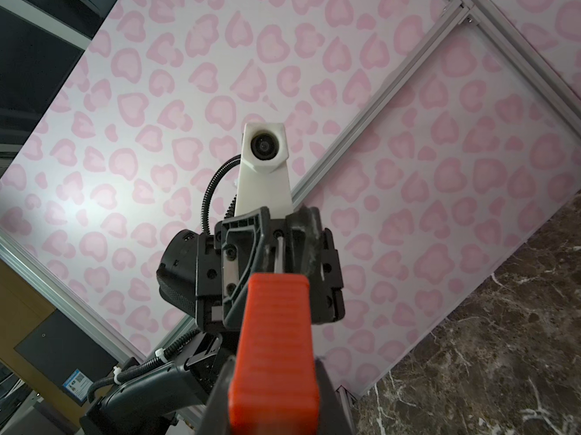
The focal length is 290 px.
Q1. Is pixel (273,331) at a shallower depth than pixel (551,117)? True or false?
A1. True

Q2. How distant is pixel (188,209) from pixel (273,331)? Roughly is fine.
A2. 64 cm

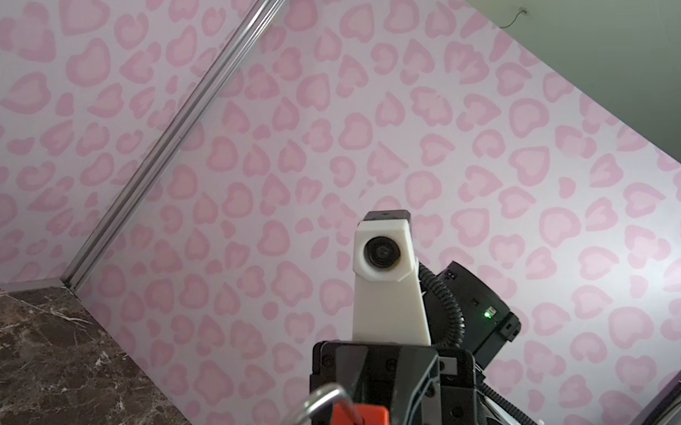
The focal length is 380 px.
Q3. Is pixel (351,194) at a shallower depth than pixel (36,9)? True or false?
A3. False

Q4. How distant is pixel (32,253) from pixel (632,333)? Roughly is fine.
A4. 111 cm

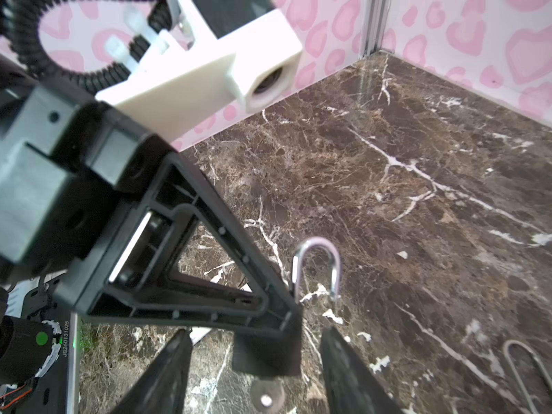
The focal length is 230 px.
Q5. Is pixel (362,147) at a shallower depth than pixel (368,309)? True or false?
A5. False

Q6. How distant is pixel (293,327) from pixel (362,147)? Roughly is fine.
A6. 35 cm

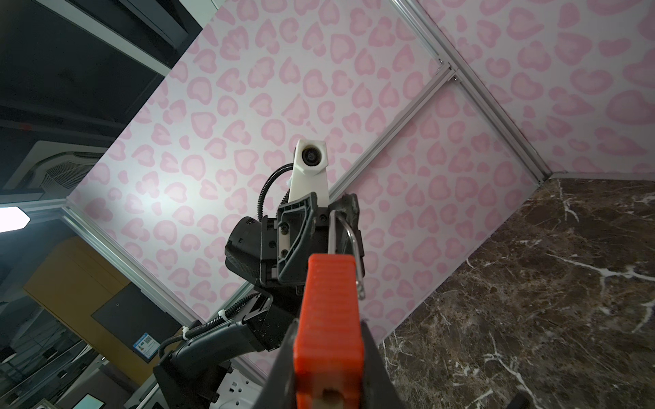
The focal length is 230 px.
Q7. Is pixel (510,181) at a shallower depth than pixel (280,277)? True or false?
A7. False

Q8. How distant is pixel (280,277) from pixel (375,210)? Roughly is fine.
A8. 54 cm

